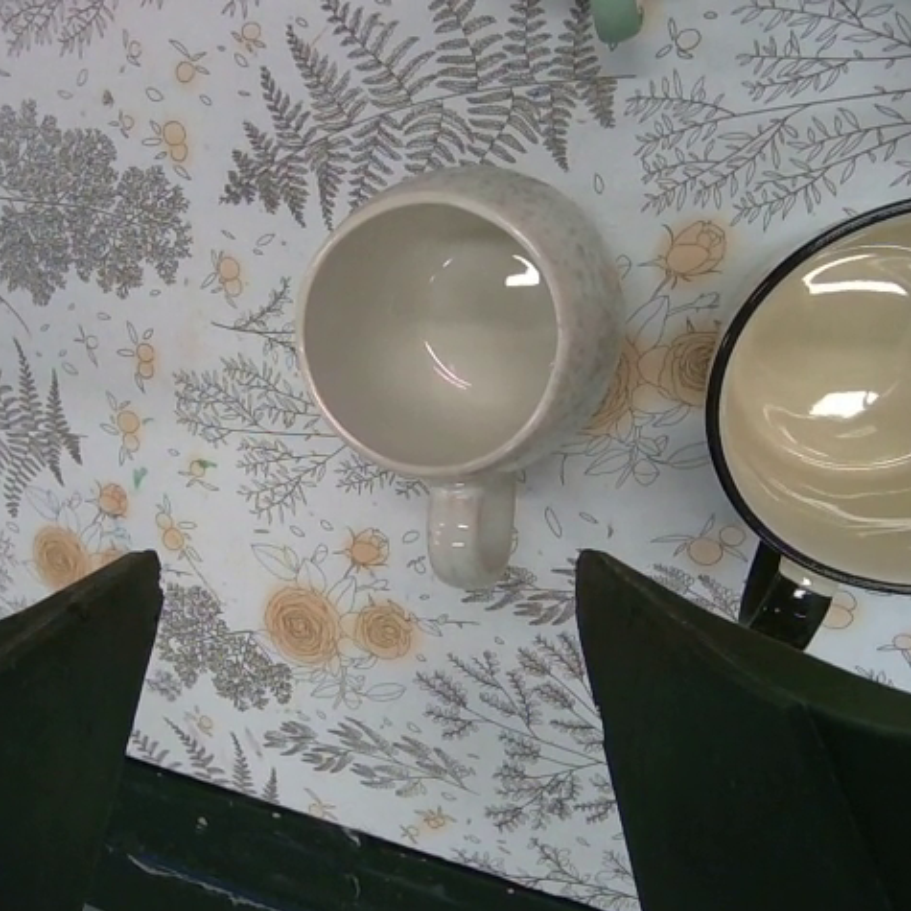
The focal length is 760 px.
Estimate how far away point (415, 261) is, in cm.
22.8
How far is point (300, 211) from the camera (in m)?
0.300
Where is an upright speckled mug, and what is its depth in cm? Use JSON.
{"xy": [453, 338], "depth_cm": 27.7}
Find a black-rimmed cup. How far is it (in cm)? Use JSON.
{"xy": [862, 394], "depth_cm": 24.1}
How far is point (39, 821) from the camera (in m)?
0.097
